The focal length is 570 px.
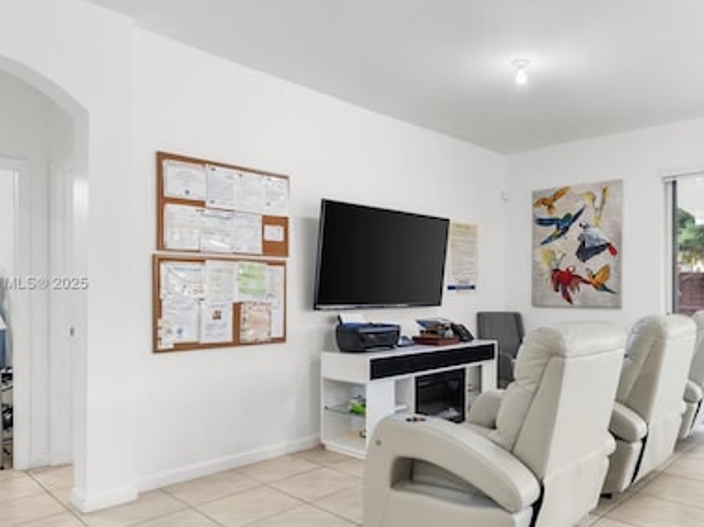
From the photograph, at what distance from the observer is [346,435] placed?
4484 mm

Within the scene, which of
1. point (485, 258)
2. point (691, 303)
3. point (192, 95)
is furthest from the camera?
point (485, 258)

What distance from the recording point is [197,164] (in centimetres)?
393

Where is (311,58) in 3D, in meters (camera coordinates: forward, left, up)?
(4.00, 0.25, 1.38)

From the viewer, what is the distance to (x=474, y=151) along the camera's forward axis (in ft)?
19.7

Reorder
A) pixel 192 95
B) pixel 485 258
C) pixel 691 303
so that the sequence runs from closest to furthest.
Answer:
pixel 192 95 < pixel 691 303 < pixel 485 258

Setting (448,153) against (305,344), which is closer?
(305,344)

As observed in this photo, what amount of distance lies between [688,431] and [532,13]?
10.6ft

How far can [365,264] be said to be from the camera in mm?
4702

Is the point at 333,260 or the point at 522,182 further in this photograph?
the point at 522,182

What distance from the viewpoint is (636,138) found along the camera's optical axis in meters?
5.14

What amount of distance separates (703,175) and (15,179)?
17.9 feet

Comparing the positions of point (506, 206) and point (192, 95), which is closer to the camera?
point (192, 95)

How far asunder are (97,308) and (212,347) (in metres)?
0.79

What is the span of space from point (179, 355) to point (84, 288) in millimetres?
690

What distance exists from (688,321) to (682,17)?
5.79ft

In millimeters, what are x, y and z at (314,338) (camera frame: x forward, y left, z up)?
(4556, 268, -595)

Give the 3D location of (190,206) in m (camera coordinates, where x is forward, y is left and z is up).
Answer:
(3.89, 1.00, 0.36)

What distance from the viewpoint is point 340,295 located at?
455 centimetres

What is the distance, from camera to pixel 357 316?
15.5ft

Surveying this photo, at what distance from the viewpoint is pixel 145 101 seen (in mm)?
3772

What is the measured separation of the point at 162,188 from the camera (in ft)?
12.4

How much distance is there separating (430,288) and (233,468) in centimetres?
230
